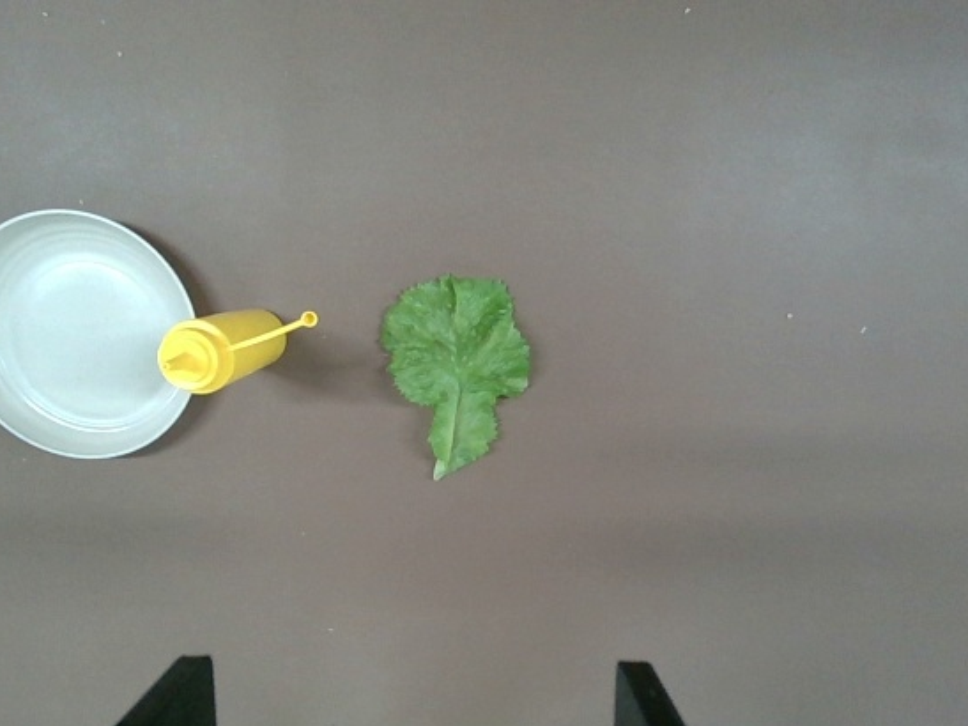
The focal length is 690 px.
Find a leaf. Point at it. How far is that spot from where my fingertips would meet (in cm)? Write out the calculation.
Where the fingertips would meet: pixel (421, 677), depth ~ 16.4 cm
Leaf: pixel (455, 346), depth ~ 55.4 cm
Forward = object depth - fingertip depth = 55.4 - 16.4 = 39.0 cm
Right of the fingertips ~ 0.2 cm
Down from the fingertips ~ -12.6 cm
Distance = sqrt(forward**2 + right**2 + down**2) = sqrt(39.0**2 + 0.2**2 + (-12.6)**2) = 41.0 cm
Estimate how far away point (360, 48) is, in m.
0.518
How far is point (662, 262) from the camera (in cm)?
55.6
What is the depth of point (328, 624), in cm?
63.0
